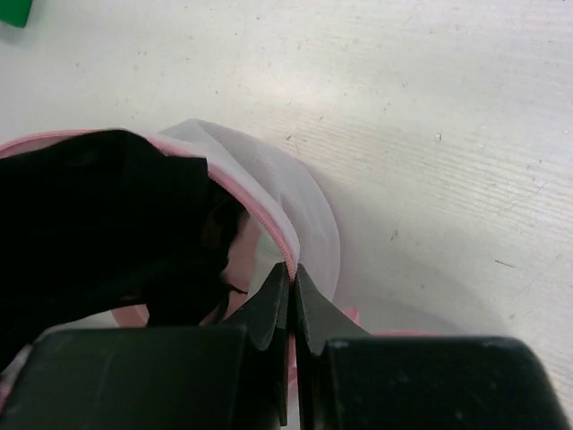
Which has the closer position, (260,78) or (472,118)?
(472,118)

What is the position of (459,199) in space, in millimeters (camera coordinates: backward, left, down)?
(-207, -98, -13)

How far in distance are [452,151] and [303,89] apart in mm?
110

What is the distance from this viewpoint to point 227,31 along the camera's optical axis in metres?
0.28

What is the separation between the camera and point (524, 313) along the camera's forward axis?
7.58 inches

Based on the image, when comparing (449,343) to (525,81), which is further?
(525,81)

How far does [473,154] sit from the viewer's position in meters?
0.20

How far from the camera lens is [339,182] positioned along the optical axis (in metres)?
0.24

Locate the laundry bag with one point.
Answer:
[308,210]

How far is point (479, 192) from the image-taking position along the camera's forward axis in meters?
0.20

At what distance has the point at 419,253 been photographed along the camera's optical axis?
8.50 inches

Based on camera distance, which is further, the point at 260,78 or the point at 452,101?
the point at 260,78

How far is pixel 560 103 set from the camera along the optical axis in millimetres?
186

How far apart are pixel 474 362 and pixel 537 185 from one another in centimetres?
19.9

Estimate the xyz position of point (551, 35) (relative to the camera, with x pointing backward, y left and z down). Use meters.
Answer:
(-0.188, -0.139, -0.100)

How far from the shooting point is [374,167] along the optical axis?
0.23 m

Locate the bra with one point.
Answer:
[98,225]

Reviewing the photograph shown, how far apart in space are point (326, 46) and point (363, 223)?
0.12m

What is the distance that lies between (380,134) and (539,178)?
92 millimetres
